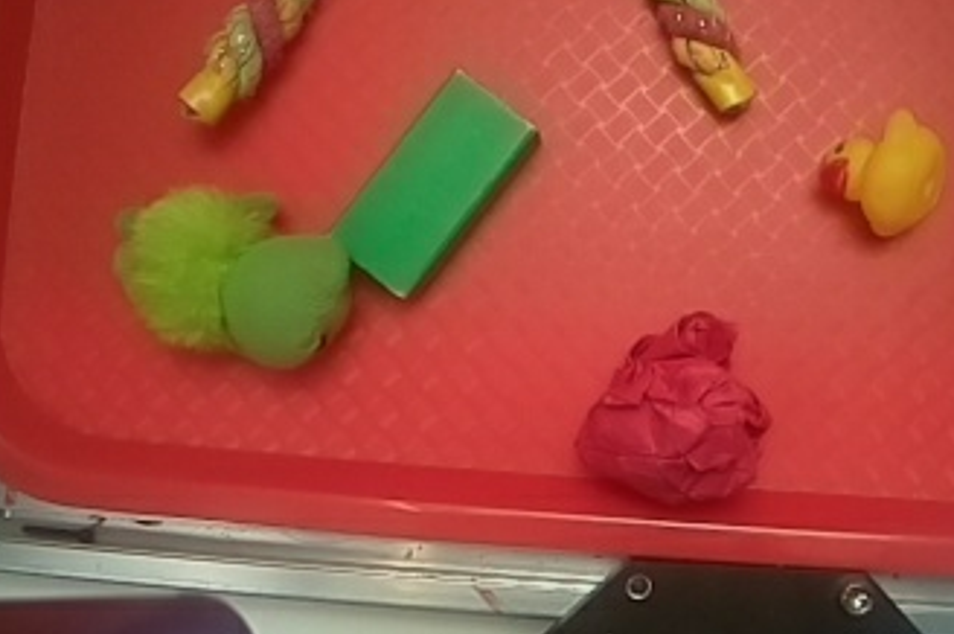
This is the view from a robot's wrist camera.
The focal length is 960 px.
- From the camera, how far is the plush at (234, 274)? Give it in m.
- ~0.260 metres
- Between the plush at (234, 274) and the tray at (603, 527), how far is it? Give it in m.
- ~0.123 metres
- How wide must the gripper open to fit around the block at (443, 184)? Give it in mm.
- ~31 millimetres
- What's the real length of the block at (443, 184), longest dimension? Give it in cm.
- ~6.1 centimetres
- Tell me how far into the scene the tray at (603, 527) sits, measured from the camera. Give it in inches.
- ~10.5 inches
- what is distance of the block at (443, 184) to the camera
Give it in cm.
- ~27.2 centimetres
